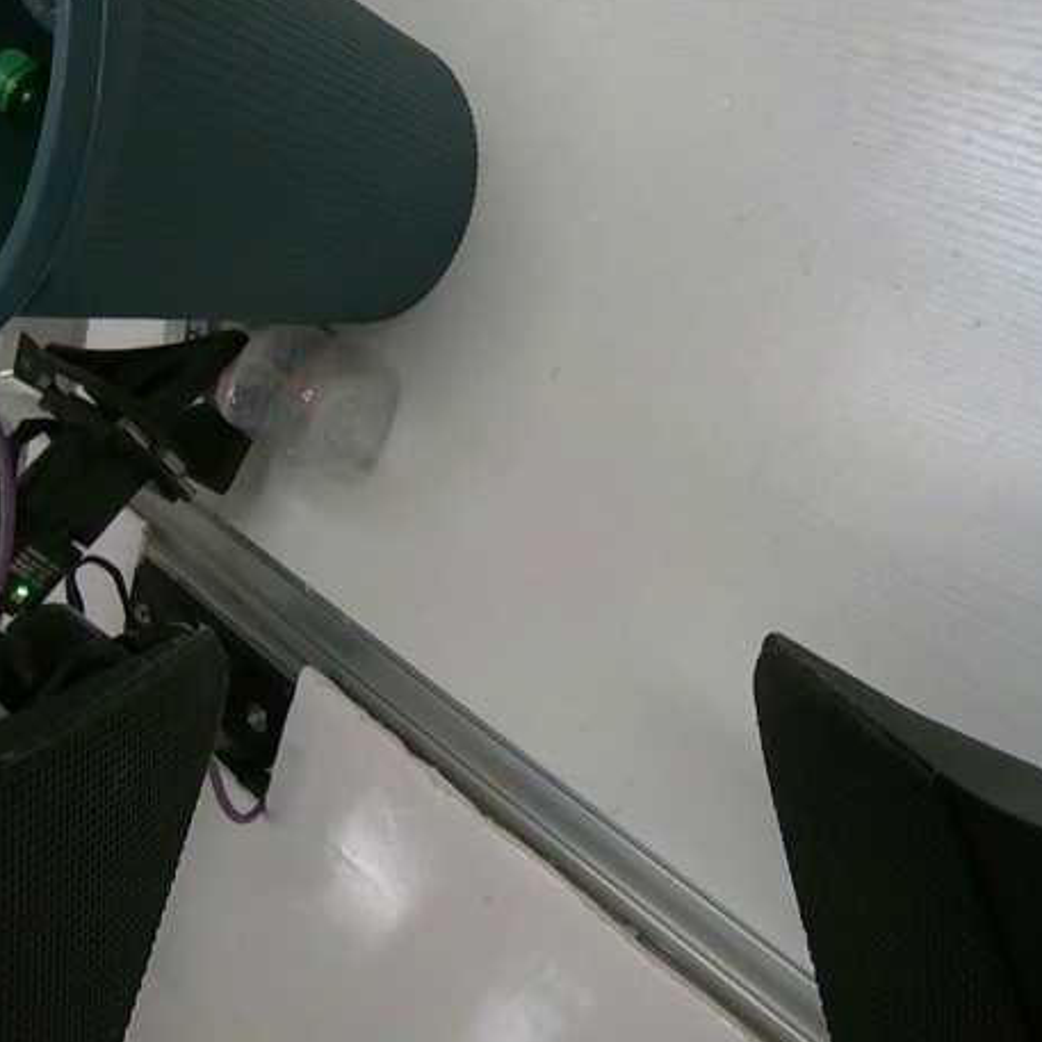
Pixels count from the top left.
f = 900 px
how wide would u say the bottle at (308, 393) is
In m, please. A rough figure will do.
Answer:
0.10
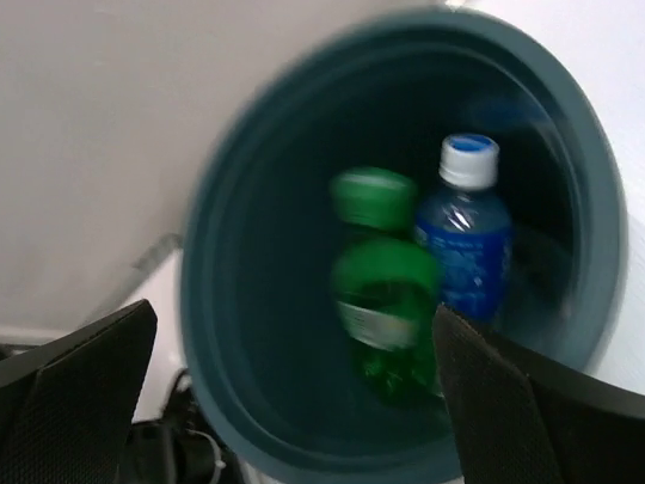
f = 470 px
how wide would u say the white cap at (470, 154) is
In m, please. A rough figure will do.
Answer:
0.03
